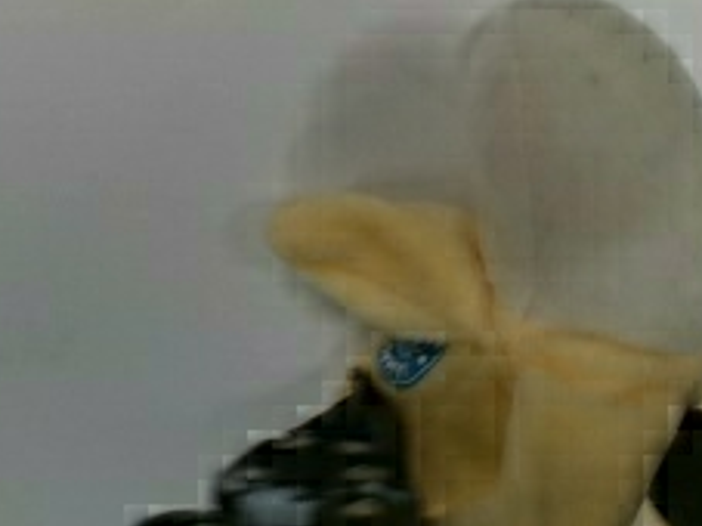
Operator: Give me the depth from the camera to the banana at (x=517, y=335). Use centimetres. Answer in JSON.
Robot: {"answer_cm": 16.7}
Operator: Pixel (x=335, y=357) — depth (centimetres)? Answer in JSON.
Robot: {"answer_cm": 17.4}
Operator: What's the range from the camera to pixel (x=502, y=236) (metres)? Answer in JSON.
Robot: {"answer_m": 0.172}
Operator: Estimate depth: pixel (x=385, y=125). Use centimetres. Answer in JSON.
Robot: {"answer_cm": 17.4}
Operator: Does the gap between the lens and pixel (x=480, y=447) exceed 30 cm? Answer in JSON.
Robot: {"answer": false}
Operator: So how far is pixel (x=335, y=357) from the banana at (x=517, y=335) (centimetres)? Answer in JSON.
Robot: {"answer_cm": 3.3}
